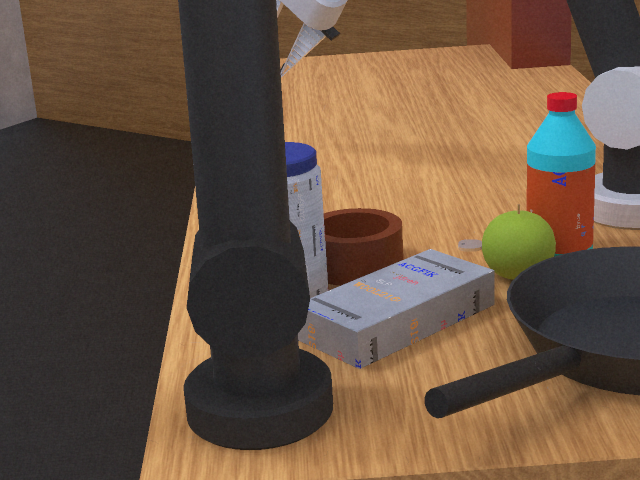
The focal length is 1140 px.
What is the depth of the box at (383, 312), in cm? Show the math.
Actual span: about 19.4 cm
Endpoints: (307, 344), (489, 269)
Span in the image = sqrt((489 - 307)^2 + (344 - 269)^2) = 197 px
Depth = focal length * actual span / span in the image = 1140 * 19.4 / 197 = 112.3 cm
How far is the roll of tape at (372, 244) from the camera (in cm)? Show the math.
Actual span: about 8.2 cm
Endpoints: (326, 248), (402, 243)
Span in the image = sqrt((402 - 326)^2 + (248 - 243)^2) = 76 px
Depth = focal length * actual span / span in the image = 1140 * 8.2 / 76 = 123.0 cm
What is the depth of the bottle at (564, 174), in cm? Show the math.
Actual span: about 6.7 cm
Endpoints: (527, 174), (594, 174)
Span in the image = 594 - 527 = 67 px
Depth = focal length * actual span / span in the image = 1140 * 6.7 / 67 = 114.0 cm
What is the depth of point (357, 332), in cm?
99.6
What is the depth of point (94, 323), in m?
2.969
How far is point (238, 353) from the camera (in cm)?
87.2
